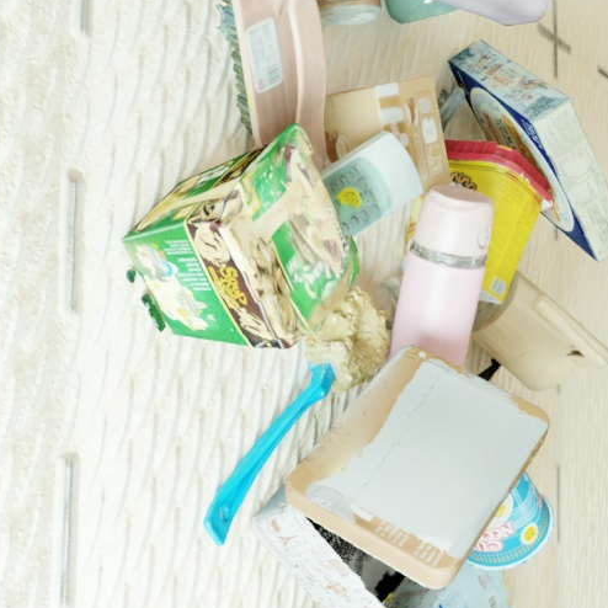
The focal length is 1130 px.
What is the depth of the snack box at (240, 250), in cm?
74.7
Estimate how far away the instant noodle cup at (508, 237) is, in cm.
103.1
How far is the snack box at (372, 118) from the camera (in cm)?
92.5
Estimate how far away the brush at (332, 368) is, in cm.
85.3
